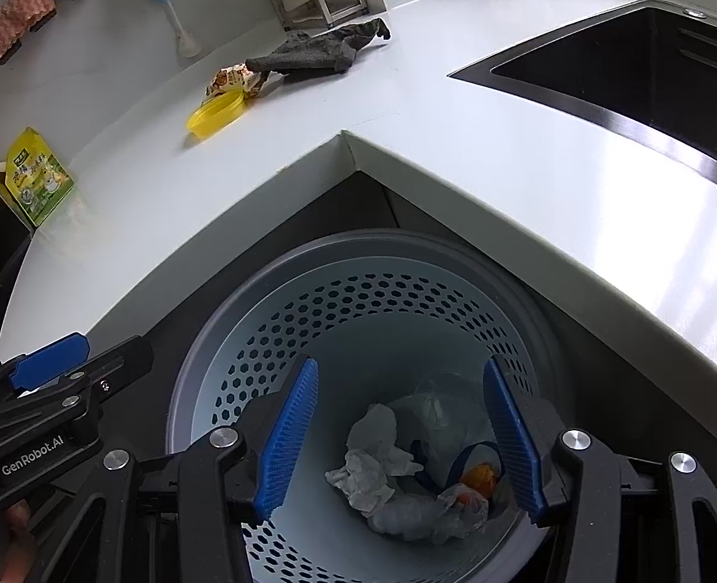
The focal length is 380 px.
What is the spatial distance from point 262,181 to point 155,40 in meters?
0.611

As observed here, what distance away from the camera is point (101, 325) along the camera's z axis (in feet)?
0.759

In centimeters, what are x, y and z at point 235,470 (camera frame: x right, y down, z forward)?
(-2.8, 3.9, 7.4)

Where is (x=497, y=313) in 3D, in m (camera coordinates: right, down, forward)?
(0.085, 0.014, 0.222)

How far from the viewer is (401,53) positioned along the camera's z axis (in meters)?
0.322

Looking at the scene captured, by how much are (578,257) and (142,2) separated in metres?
0.819

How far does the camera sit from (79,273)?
11.69 inches

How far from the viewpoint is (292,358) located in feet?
1.128

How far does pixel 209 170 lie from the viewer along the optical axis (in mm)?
297

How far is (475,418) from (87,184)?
69.2 cm

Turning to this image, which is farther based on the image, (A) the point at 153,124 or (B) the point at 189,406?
(A) the point at 153,124

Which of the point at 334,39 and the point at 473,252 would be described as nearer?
the point at 473,252

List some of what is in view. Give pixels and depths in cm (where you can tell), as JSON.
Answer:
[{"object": "crumpled trash", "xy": [398, 479], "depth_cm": 37.7}, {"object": "black sink", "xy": [705, 74]}]

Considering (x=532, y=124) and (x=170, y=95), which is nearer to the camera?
(x=532, y=124)

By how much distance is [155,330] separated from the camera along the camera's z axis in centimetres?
26.4

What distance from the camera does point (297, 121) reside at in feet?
0.950

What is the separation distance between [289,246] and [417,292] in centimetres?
10.6

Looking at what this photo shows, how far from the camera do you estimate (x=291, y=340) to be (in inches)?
13.13
